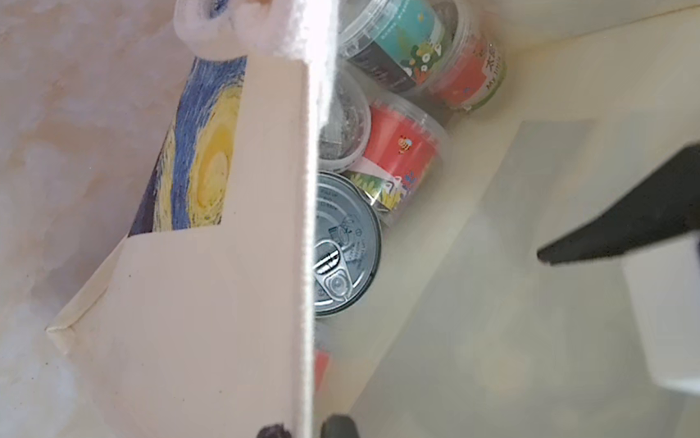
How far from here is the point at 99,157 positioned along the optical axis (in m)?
0.367

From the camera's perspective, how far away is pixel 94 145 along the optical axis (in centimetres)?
36.7

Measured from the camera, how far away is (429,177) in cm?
38.5

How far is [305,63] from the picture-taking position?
0.100m

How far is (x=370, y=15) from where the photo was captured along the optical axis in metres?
0.309

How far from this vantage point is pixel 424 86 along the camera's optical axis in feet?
1.177

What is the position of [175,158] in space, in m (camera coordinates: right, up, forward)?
(-0.072, 0.024, 0.219)

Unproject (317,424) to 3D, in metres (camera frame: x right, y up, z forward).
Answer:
(-0.022, -0.114, 0.346)

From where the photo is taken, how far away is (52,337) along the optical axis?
1.115 feet

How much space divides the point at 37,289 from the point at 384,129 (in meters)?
0.247

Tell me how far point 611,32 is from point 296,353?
0.330 metres

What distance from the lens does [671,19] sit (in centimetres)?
32.5

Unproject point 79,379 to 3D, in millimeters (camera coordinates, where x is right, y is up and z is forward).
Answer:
(-170, -93, 340)

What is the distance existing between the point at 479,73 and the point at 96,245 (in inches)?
10.93

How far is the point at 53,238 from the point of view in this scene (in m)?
0.354
